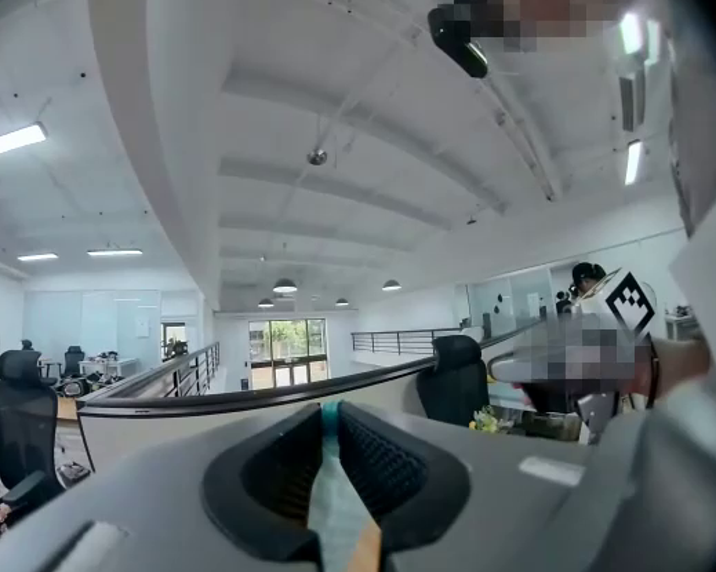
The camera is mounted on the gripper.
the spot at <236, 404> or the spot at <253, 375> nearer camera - the spot at <236, 404>
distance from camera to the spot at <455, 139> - 265 cm
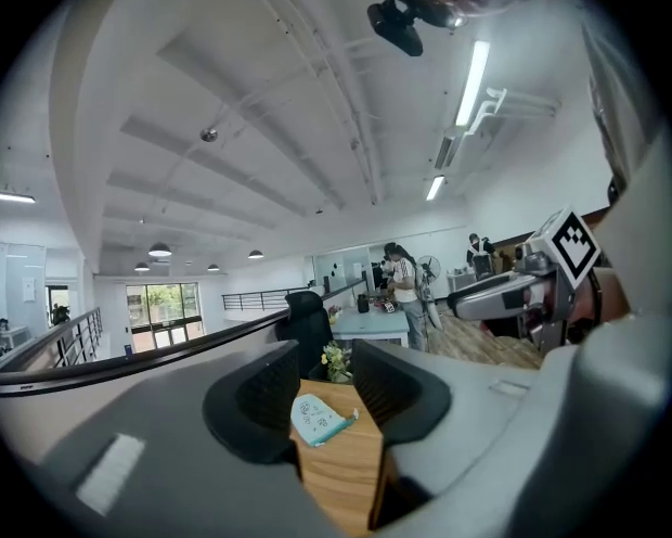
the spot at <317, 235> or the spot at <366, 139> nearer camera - the spot at <366, 139>
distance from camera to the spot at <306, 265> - 580 cm
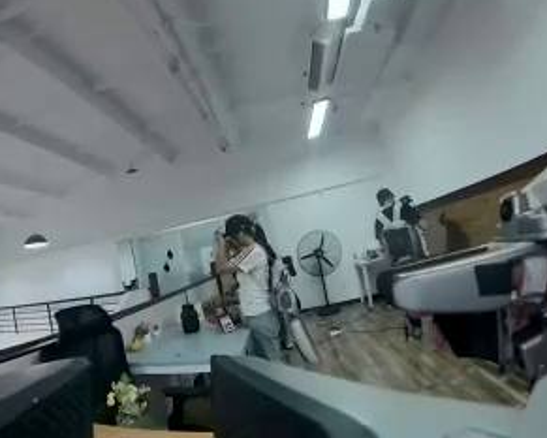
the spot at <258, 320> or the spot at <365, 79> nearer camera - the spot at <258, 320>
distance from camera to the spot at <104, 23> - 209 cm
